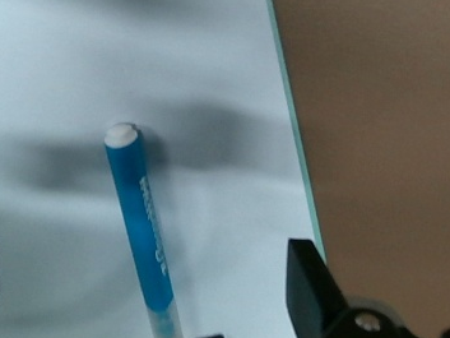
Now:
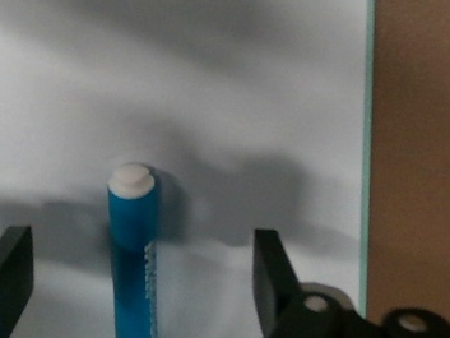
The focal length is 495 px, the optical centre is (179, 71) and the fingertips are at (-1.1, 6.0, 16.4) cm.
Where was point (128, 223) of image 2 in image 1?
[123, 165]
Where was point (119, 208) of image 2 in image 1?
[114, 155]
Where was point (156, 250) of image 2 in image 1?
[148, 182]
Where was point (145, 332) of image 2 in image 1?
[153, 246]
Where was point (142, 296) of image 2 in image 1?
[144, 219]
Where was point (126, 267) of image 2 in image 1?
[128, 197]
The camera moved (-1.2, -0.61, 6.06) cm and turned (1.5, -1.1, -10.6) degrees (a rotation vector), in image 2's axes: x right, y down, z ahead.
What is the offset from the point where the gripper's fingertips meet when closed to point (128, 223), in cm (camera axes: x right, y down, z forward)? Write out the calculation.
Match in image 1: (123, 165)
Lens distortion: small
Corrected for the turn = (123, 165) rotated by (-1.5, 1.1, 10.6) degrees = (115, 167)
Parallax in y = 167 − 223 = -56 px
Pixels from centre = 167 − 71 = 96 px
Depth = (focal length × move down − pixels from centre × move ahead) / parallax = (495 × (-0.61) − 96 × 6.06) / (-56) = (-301.95 − 581.76) / (-56) = -883.71 / (-56) = 15.8 cm
Right of the camera = (x − centre x) × depth / focal length = (128 − 179) × 15.8 / 495 = -1.6 cm
Down from the camera = (y − centre y) × depth / focal length = (223 − 71) × 15.8 / 495 = 4.9 cm
From the fingertips = (right, down, depth) − fingertips = (-1.6, 4.9, 15.8) − (-1.1, 6.0, 16.4) = (-0.5, -1.1, -0.6) cm
Between the fingers? maybe
